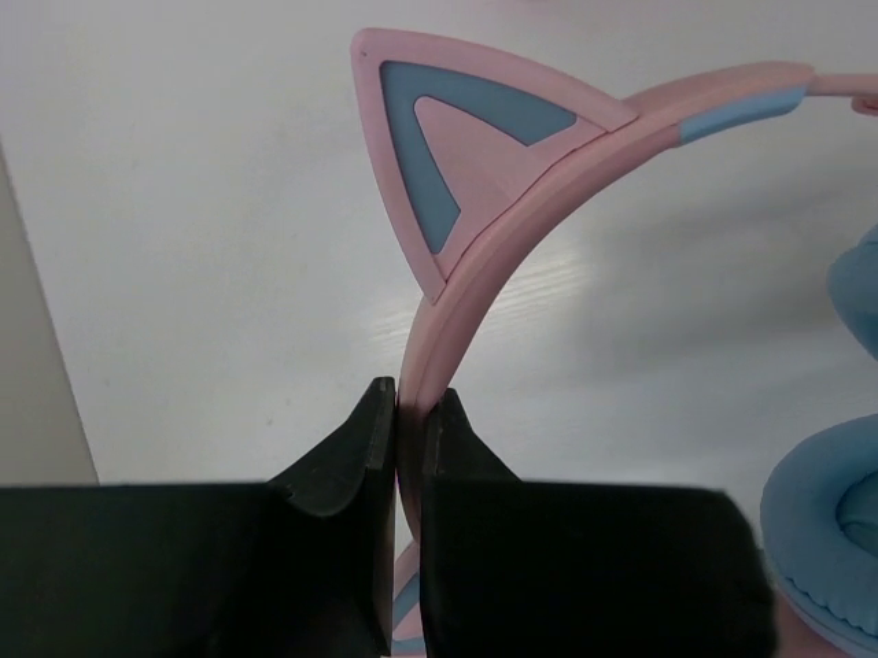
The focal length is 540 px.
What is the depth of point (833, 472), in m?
0.168
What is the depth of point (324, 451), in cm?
9.3
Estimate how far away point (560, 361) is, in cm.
36.9
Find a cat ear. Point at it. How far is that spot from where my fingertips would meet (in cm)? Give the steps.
Where the fingertips would meet: at (417, 394), depth: about 14.9 cm
Cat ear: at (468, 122), depth: about 10.5 cm
Forward = object depth - fingertip depth = 10.5 - 14.9 = -4.4 cm
Right of the fingertips: about 1.2 cm
Down from the fingertips: about -5.8 cm
Total distance = sqrt(forward^2 + right^2 + down^2) = sqrt((-4.4)^2 + 1.2^2 + (-5.8)^2) = 7.4 cm
